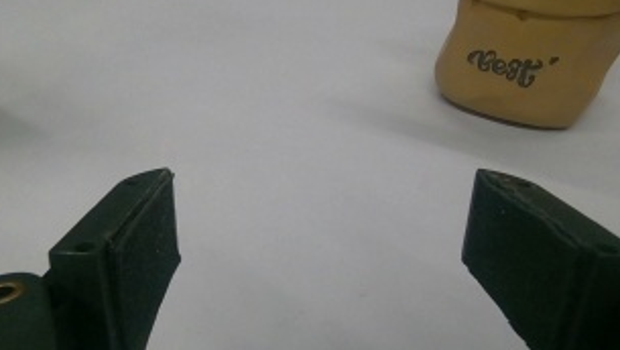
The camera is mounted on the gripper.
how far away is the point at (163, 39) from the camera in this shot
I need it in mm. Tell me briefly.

The depth of the point at (163, 39) is 351 millimetres.

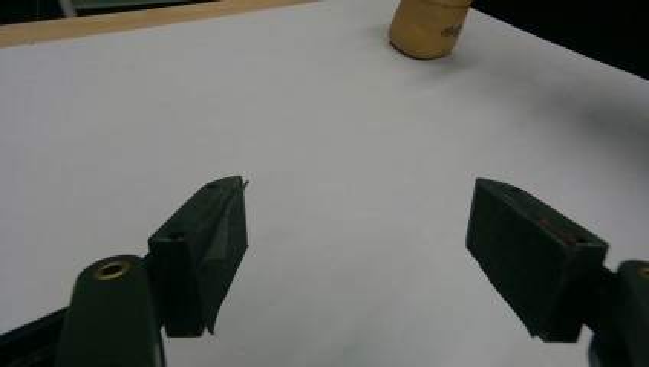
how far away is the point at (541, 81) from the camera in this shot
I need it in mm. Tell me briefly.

The depth of the point at (541, 81) is 394 millimetres.

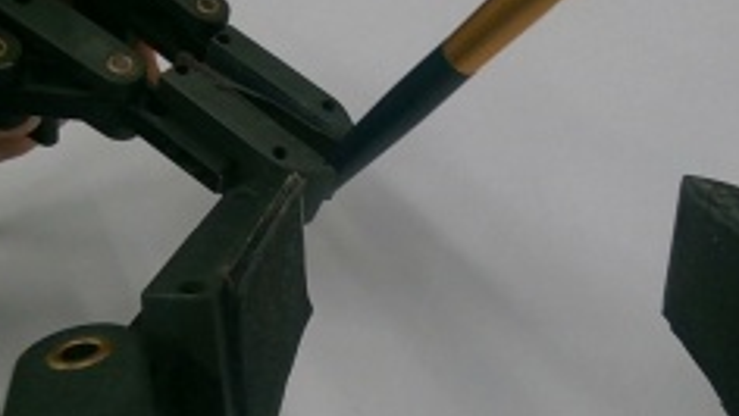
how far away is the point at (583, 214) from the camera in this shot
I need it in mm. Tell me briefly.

The depth of the point at (583, 214) is 237 millimetres.

